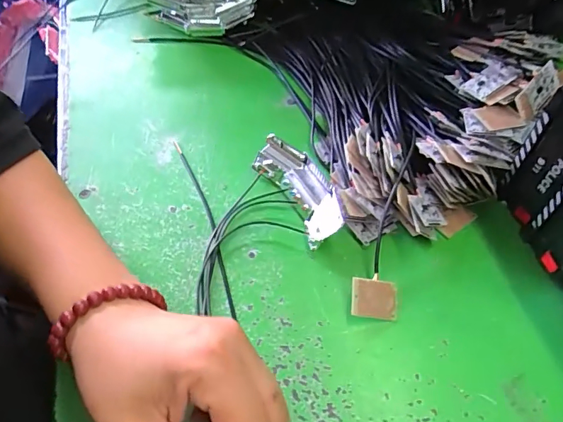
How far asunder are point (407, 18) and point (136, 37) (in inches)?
11.30

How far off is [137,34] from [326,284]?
1.172 ft

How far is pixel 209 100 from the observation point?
0.434m

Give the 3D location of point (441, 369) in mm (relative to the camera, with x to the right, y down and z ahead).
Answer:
(100, 99, 278)

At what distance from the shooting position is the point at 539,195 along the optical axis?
0.299m

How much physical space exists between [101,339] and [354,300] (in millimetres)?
157

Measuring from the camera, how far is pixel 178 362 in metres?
0.188

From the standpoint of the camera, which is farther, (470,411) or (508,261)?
(508,261)

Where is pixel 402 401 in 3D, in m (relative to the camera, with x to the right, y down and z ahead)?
(0.073, 0.115, 0.267)

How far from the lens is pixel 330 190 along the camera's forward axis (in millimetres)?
329

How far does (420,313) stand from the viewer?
299mm

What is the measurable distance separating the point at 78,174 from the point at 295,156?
188 mm

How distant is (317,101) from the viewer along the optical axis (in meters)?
0.412

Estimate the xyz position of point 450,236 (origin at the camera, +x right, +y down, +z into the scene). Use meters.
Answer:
(0.126, 0.019, 0.332)

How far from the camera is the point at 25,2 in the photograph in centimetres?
73.2

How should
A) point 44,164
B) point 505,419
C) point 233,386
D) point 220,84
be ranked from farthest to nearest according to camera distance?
point 220,84 > point 44,164 > point 505,419 > point 233,386

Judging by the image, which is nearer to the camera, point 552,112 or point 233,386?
point 233,386

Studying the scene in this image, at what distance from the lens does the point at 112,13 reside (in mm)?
501

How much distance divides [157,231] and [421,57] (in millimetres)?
283

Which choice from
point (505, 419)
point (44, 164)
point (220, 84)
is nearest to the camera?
point (505, 419)

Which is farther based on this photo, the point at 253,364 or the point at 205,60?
the point at 205,60

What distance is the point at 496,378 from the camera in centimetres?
27.4
